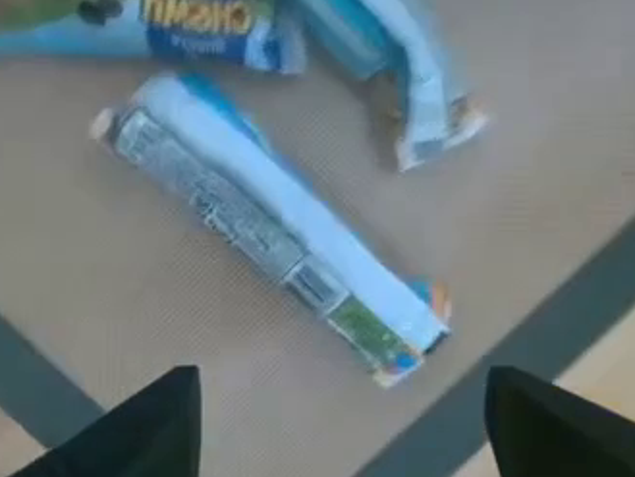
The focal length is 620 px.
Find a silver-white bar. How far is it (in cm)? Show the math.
Location: (267, 230)
Opposite edges: (134, 95), (430, 350)
Size in the image = sqrt((430 - 134)^2 + (350 - 95)^2) = 391 px
Actual size: about 12.9 cm
Depth = focal length * actual size / size in the image = 620 * 12.9 / 391 = 20.5 cm
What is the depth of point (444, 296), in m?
0.23
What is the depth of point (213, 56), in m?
0.20
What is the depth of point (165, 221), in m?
0.22
